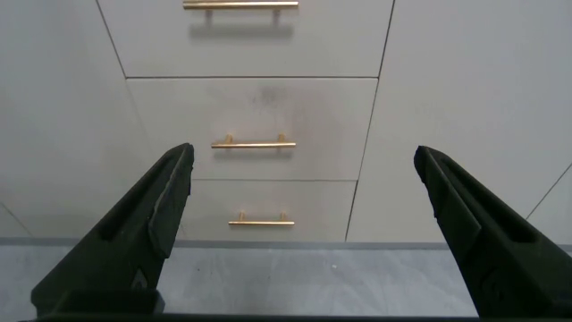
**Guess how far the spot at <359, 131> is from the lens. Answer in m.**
0.550 meters

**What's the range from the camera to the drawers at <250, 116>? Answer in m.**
0.528 meters

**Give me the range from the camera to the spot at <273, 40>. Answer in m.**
0.441 meters

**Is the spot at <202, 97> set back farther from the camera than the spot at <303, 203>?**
nope

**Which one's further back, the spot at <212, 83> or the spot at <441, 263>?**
the spot at <441, 263>

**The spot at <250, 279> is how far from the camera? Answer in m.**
0.739 meters

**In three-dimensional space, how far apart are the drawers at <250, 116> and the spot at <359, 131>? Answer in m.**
0.205 meters

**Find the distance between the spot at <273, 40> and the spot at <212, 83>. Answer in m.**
0.124 meters

